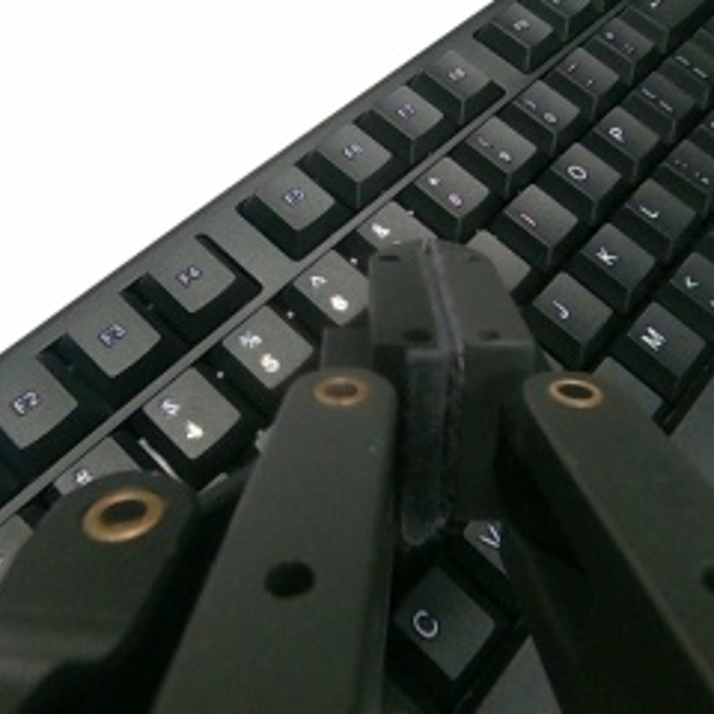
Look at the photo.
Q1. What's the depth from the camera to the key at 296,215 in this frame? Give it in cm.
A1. 13.7 centimetres

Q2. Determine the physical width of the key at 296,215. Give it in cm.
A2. 1.7 centimetres

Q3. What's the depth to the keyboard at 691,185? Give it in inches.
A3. 6.1 inches

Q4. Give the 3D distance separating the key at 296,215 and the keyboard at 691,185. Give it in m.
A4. 0.096 metres

